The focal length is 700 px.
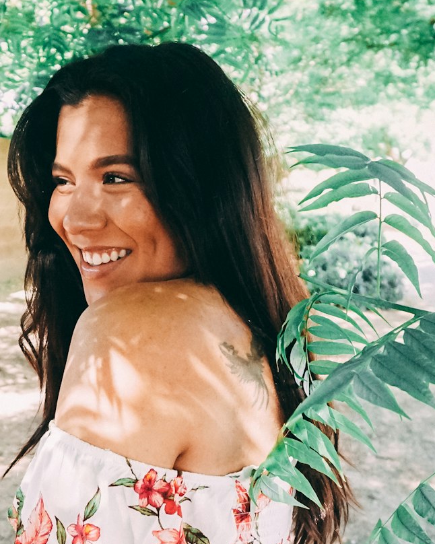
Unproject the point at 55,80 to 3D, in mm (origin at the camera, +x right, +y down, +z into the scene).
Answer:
(-375, -442, 1630)

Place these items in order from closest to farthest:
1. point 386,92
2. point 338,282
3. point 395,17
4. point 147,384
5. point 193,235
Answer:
point 147,384, point 193,235, point 395,17, point 338,282, point 386,92

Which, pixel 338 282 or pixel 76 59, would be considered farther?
pixel 338 282

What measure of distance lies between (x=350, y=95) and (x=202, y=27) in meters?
8.64

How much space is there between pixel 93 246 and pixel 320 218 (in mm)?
10735

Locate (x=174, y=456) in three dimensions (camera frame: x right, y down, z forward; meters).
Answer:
(-0.07, 0.31, 1.14)

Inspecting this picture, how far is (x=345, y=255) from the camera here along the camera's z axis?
35.4 feet

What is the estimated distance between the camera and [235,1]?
3.10 meters

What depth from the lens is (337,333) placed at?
3.03ft

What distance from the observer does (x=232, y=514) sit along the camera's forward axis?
48.3 inches

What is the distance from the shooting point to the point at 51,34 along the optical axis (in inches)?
116

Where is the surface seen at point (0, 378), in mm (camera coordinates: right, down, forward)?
(-2212, 1080, 7020)

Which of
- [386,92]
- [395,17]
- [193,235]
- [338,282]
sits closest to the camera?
[193,235]

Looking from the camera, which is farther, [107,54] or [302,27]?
[302,27]

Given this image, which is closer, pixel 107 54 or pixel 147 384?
pixel 147 384

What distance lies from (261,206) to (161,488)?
64 centimetres

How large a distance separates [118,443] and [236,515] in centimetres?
29

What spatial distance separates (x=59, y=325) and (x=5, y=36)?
177cm

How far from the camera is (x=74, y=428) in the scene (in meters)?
1.12

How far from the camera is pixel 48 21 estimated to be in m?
3.45

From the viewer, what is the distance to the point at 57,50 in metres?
2.96

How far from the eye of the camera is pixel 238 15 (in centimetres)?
332

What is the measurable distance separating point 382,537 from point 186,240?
2.41ft
